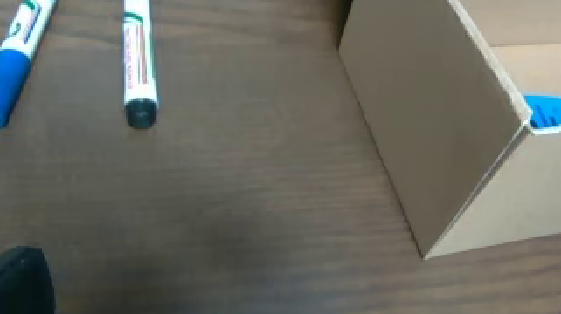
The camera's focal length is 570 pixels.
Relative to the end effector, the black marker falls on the left.
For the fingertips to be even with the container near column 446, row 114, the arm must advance one hundred thirty-four millimetres.
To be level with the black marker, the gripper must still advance two hundred two millimetres.
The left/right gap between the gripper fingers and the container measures fifty-eight millimetres right.
